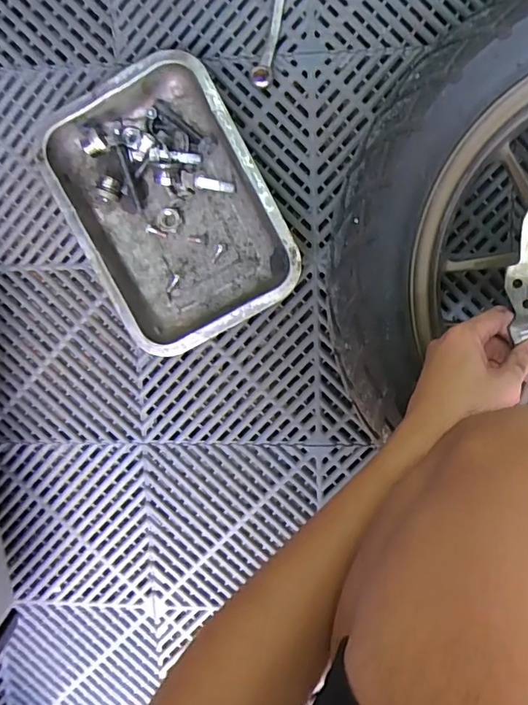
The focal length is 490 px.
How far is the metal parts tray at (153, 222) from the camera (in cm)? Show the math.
Opposite edges: (104, 82), (231, 328)
True size ≈ 27.5 cm
Size in pixels = sqrt((231 - 104)^2 + (328 - 82)^2) = 277 px
Distance = focal length * true size / size in pixels = 490 * 27.5 / 277 = 48.6 cm
